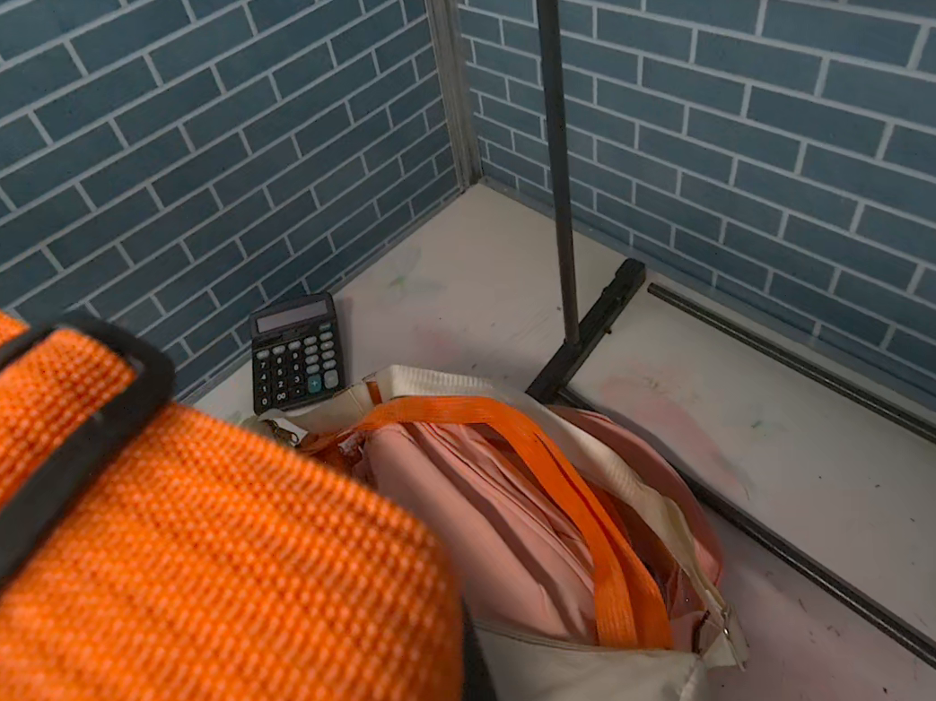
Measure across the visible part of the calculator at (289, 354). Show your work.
Real size ≈ 12.1 cm
Opposite edges: (252, 360), (341, 348)
Size in the image = sqrt((341 - 252)^2 + (360 - 348)^2) = 90 px
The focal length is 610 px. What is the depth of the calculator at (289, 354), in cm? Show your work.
Distance from the camera = focal length * real size / size in the image = 610 * 12.1 / 90 = 82.0 cm
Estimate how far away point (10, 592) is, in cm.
7.1
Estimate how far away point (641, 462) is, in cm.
59.8
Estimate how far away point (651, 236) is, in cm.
81.7
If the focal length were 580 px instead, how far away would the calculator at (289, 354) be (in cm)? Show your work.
Distance from the camera = focal length * real size / size in the image = 580 * 12.1 / 90 = 78.0 cm
